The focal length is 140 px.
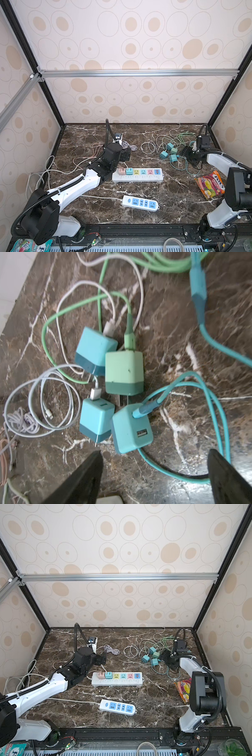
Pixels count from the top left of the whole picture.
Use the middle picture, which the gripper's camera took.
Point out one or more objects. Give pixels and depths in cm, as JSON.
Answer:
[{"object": "teal charger", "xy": [131, 429], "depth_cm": 13.7}]

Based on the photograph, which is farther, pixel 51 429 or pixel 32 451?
pixel 32 451

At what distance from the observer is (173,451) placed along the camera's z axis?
153mm

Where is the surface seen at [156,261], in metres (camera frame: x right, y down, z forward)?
(0.032, -0.113, 0.142)

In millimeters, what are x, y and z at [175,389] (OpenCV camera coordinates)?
(54, 12, 144)

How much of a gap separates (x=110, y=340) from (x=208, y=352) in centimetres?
10.9

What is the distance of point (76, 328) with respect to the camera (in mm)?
240

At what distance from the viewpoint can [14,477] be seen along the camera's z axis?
1.563 ft

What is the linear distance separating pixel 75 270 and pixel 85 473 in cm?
25.2

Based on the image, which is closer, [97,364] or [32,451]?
[97,364]

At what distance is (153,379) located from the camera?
0.529 ft

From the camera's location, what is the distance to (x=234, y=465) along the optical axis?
11.4 centimetres

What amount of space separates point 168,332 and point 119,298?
0.08 m

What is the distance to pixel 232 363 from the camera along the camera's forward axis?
0.11 meters

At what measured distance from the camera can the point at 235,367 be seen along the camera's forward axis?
106mm

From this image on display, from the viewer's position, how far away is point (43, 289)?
287mm

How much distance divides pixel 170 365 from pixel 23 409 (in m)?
0.38

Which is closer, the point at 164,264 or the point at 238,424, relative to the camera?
the point at 238,424
